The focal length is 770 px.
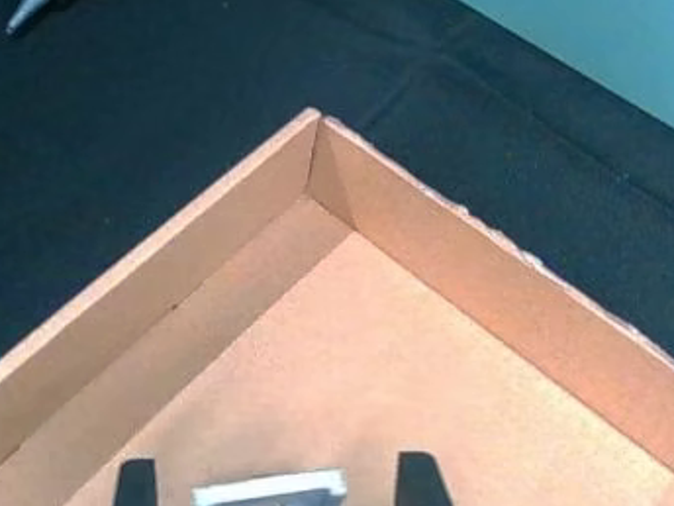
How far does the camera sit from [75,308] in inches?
7.78

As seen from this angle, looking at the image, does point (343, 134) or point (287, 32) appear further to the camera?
point (287, 32)

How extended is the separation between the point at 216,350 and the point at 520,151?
0.472ft

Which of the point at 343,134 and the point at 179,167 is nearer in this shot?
the point at 343,134

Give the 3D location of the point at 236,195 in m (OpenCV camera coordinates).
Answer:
(-0.031, -0.018, 0.234)

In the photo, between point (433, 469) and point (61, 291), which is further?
point (61, 291)

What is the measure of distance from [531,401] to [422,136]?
0.353ft

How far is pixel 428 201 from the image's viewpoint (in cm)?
24.1

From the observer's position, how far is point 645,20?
608 mm

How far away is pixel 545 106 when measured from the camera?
12.64 inches

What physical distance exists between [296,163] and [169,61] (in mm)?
86

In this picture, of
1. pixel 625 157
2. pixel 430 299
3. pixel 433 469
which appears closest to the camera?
pixel 433 469

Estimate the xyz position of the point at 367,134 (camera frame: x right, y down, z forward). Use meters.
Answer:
(0.011, -0.046, 0.300)

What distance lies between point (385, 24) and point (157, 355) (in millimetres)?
178

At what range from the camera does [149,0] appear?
0.32 metres

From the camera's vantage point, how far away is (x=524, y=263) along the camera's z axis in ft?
0.77

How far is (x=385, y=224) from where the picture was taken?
261mm

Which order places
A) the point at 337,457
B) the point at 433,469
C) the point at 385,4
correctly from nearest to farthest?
the point at 433,469 → the point at 337,457 → the point at 385,4

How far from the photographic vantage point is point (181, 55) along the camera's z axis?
305 millimetres

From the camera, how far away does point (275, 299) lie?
0.833ft

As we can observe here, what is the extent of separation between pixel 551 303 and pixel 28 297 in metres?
0.16

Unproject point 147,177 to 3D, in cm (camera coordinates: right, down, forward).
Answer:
(-6.8, -2.7, 27.2)

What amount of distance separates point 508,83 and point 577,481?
160 mm
